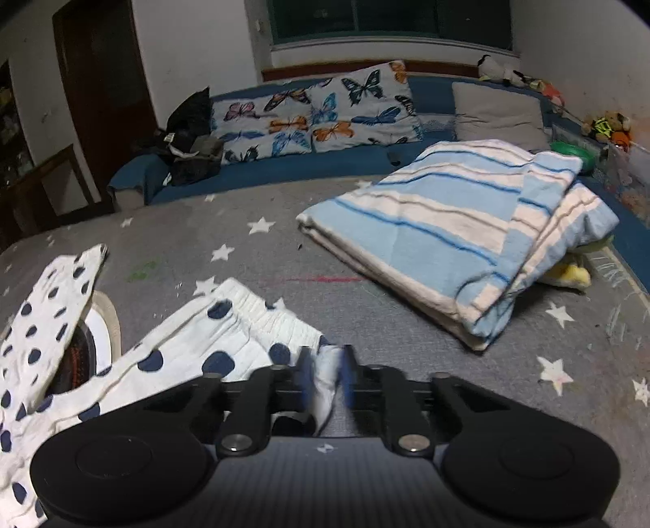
| striped blanket pixel | 446,235 |
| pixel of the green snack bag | not visible |
